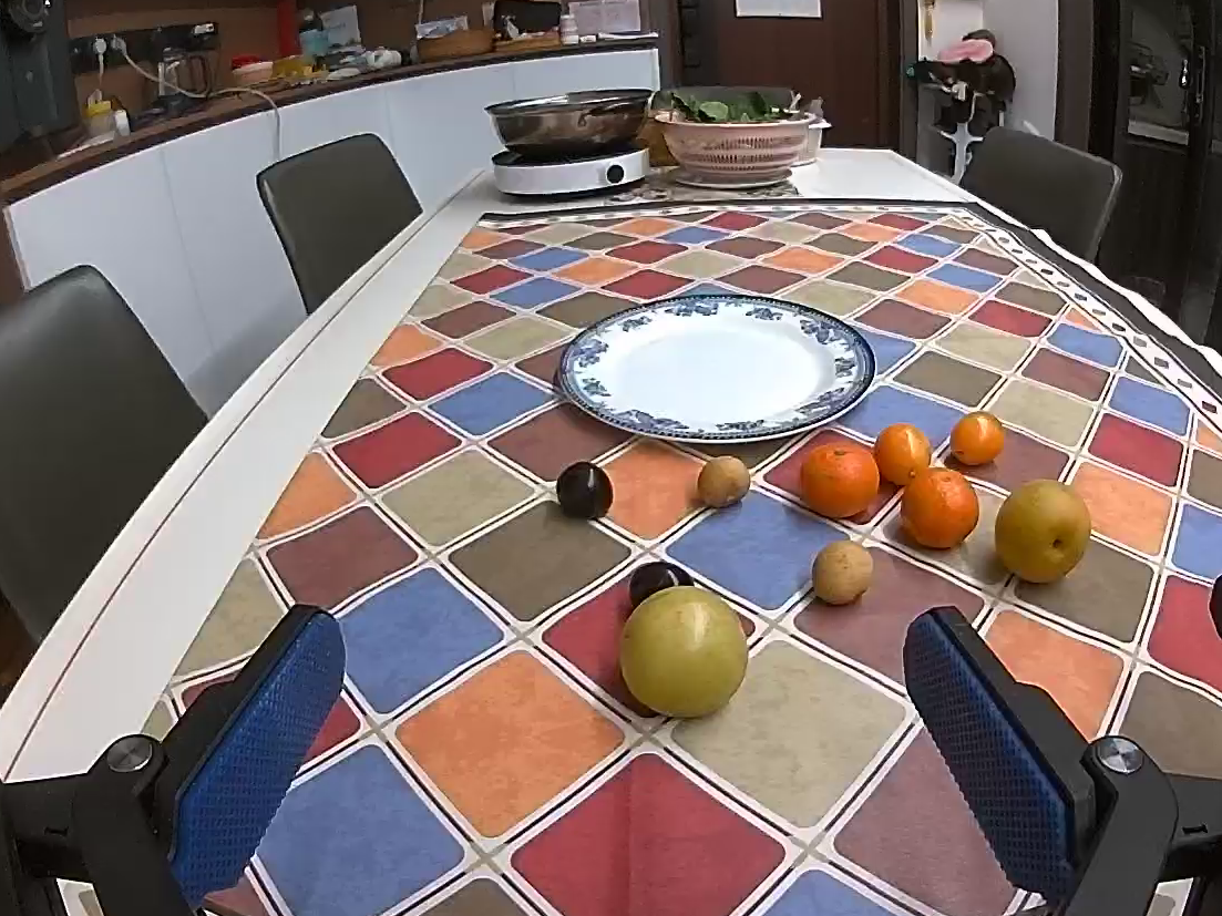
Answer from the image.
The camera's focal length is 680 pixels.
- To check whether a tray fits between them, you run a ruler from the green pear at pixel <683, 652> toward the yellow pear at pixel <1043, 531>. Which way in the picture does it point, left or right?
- Right.
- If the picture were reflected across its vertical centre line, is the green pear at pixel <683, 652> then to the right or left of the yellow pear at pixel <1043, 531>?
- Right.
